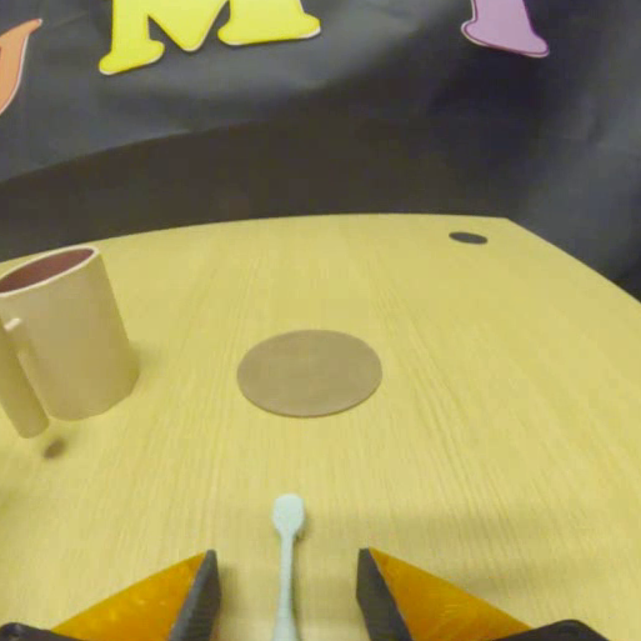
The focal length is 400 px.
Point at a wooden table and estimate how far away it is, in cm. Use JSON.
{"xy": [551, 419], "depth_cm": 20.8}
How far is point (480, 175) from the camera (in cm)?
50.7
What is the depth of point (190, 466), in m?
0.199
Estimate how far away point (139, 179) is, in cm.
54.0
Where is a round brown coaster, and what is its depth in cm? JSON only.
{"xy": [311, 372], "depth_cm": 26.4}
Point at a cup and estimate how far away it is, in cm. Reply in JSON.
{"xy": [64, 336], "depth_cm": 19.9}
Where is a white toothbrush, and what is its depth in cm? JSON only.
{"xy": [285, 631], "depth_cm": 11.6}
